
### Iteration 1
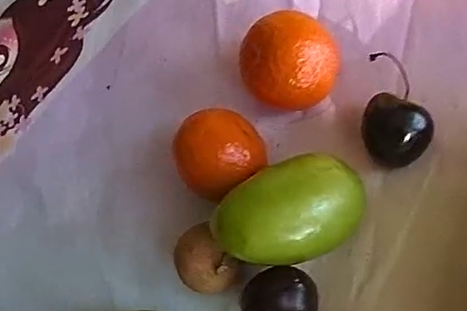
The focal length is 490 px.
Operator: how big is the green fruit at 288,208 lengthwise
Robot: From one end to the other, the green fruit at 288,208 is roughly 5 centimeters.

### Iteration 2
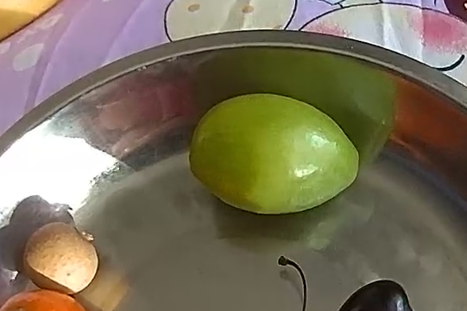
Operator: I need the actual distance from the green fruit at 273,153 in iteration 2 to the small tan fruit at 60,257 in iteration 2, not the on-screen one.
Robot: A string stretched from the green fruit at 273,153 in iteration 2 to the small tan fruit at 60,257 in iteration 2 would measure 8 centimeters.
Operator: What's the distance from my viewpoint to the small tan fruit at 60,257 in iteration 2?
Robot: The small tan fruit at 60,257 in iteration 2 has a depth from the camera of 15 centimeters.
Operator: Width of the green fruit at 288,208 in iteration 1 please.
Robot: The green fruit at 288,208 in iteration 1 has a width of 3 centimeters.
